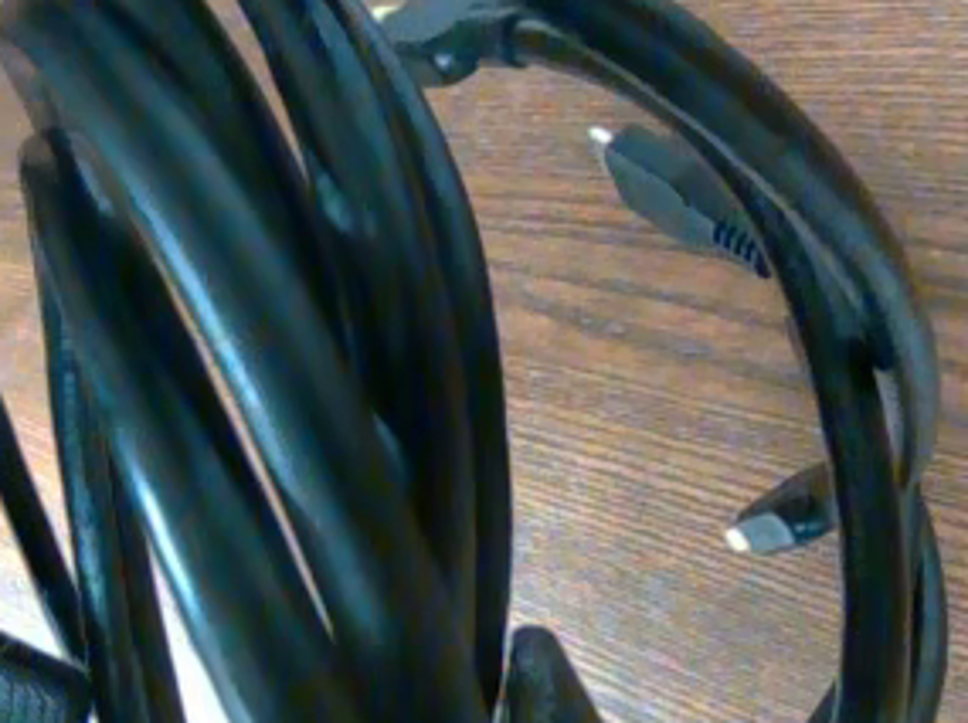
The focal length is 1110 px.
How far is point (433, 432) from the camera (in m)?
0.09
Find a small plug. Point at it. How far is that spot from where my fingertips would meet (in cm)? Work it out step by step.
Where the fingertips would meet: pixel (466, 680), depth: about 9.5 cm
Small plug: pixel (670, 188), depth: about 22.5 cm
Ahead = object depth - fingertip depth = 22.5 - 9.5 = 13.0 cm
Right of the fingertips: about 4.1 cm
Down from the fingertips: about -5.3 cm
Distance = sqrt(ahead^2 + right^2 + down^2) = sqrt(13.0^2 + 4.1^2 + (-5.3)^2) = 14.6 cm
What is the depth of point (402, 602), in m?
0.07
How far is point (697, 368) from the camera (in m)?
0.23
